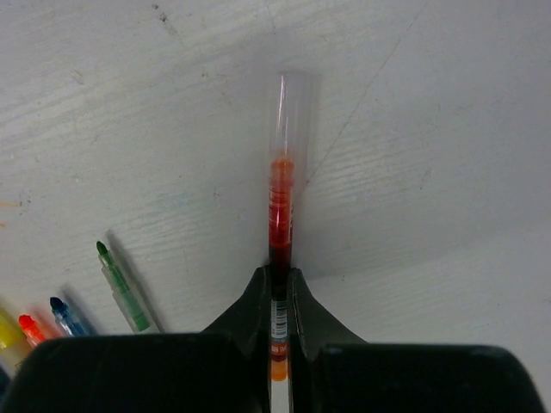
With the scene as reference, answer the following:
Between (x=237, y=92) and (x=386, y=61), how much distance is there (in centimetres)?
5.4

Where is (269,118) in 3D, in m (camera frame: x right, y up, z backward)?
(-0.005, 0.034, -0.125)

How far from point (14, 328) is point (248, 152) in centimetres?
13.7

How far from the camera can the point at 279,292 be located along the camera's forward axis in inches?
5.72

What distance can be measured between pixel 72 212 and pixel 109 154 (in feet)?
0.102

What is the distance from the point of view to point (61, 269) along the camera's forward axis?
0.146 metres

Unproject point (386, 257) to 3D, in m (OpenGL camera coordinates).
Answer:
(0.046, -0.020, -0.150)

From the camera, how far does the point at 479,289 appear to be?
159 mm

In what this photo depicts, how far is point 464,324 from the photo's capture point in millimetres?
167

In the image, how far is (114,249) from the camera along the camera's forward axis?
0.143 meters

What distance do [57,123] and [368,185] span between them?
120 mm

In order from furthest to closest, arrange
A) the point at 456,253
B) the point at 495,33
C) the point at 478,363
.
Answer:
the point at 456,253, the point at 495,33, the point at 478,363

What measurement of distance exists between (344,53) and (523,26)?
6.2 centimetres

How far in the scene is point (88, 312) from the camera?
0.155m

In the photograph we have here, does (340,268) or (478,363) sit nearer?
(478,363)

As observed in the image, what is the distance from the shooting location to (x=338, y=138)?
129 millimetres

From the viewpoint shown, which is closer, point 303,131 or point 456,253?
point 303,131

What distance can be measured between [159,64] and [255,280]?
0.272 ft

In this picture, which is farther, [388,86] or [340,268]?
[340,268]

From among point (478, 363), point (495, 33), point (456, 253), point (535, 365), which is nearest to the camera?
point (478, 363)

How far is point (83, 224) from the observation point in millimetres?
138

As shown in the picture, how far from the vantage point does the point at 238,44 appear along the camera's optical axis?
0.376 ft

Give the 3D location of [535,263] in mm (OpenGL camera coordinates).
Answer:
(117, -24, -154)
